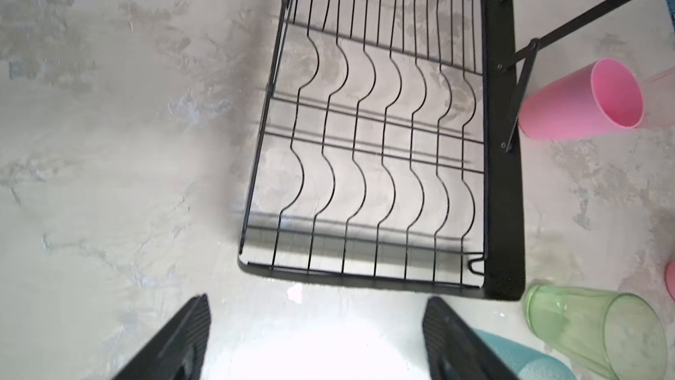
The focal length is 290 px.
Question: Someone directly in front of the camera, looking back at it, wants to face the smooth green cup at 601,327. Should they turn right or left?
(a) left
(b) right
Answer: a

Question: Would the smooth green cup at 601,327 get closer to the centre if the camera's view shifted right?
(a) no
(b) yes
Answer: b

